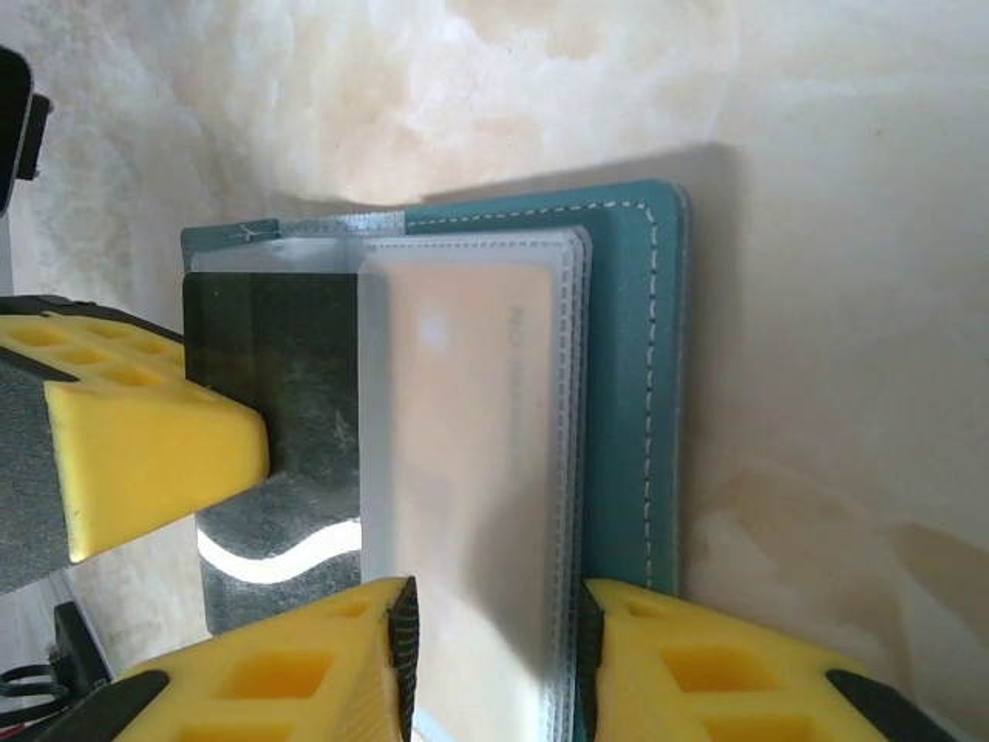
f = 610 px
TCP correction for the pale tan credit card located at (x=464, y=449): Left: 0.5 cm / up: 2.0 cm
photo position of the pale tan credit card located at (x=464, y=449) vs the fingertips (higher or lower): Higher
